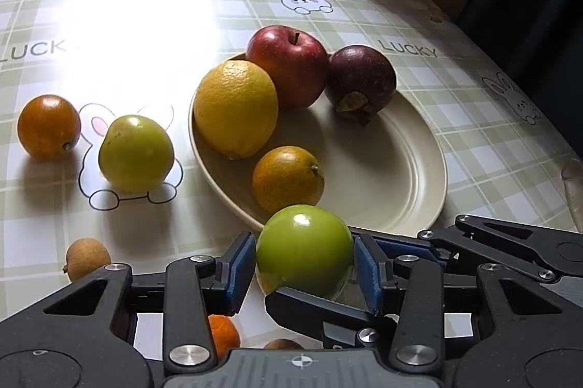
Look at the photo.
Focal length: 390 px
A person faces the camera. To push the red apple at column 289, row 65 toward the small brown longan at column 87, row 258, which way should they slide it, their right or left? right
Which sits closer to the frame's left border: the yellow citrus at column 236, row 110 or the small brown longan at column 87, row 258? the small brown longan
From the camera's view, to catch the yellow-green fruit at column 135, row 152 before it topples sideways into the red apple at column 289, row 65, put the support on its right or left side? right
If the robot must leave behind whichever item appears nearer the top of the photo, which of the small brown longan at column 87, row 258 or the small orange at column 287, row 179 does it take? the small brown longan
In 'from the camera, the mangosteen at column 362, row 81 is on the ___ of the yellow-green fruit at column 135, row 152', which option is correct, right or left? right
